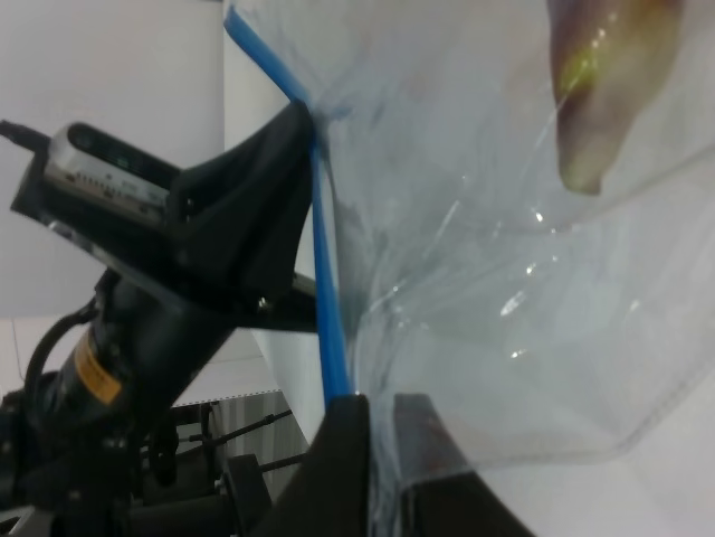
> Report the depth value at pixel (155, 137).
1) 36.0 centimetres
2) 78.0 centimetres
2
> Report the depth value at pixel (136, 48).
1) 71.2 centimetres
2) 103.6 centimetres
1
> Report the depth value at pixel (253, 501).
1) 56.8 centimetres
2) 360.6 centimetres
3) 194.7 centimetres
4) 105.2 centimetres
1
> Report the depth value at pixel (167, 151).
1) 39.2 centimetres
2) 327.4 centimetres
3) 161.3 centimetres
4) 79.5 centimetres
4
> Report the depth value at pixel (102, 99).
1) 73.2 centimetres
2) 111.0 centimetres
1
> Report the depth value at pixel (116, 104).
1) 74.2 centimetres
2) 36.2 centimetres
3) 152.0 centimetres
1
